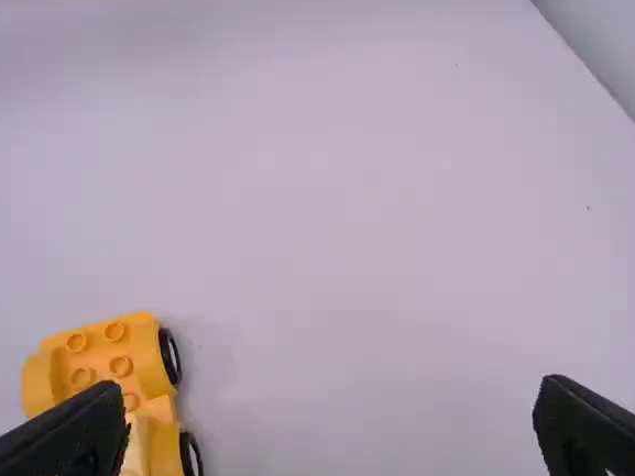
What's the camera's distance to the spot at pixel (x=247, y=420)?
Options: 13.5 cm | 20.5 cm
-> 20.5 cm
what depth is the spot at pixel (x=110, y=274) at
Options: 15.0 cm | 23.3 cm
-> 23.3 cm
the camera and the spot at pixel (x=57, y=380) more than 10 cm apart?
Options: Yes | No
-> Yes
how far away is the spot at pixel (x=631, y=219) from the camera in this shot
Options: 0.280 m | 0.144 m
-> 0.280 m
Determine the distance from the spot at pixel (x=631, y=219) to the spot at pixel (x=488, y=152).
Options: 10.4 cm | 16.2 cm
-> 10.4 cm
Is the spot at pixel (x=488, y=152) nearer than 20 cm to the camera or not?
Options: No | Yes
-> No
